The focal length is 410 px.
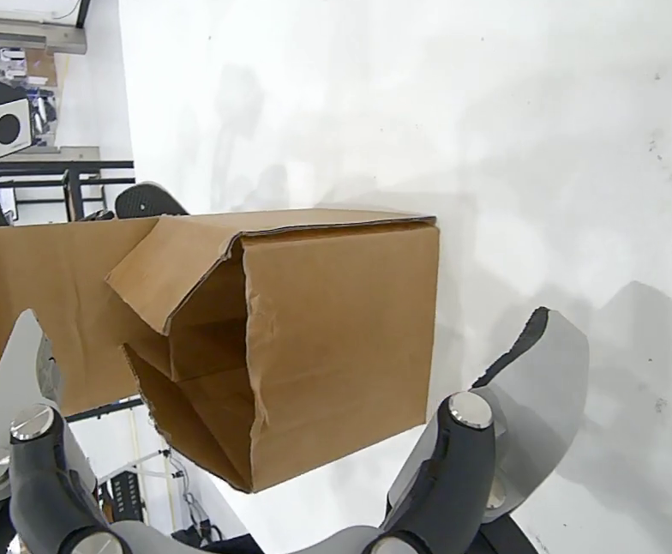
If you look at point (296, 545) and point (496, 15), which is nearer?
point (496, 15)

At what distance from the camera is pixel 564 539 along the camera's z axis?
5.30 inches

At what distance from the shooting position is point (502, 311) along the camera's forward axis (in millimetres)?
145

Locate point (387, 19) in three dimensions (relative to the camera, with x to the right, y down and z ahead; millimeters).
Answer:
(19, -99, 165)

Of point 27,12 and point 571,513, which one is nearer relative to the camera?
point 571,513

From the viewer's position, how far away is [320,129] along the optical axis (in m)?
0.208

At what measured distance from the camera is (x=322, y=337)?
12.9 cm

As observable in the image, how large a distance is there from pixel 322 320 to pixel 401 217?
0.053m

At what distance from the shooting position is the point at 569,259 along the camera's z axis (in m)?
0.126

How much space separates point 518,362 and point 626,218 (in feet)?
0.170

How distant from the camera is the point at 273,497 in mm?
315

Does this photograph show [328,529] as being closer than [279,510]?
Yes

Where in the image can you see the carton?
(339, 334)

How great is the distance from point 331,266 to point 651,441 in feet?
0.316

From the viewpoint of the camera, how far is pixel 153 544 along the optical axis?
0.057 metres

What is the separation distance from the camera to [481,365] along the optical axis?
0.153 m

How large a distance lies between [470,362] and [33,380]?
13.8 cm

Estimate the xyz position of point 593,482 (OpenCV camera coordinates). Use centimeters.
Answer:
(7.3, 6.0, 12.7)
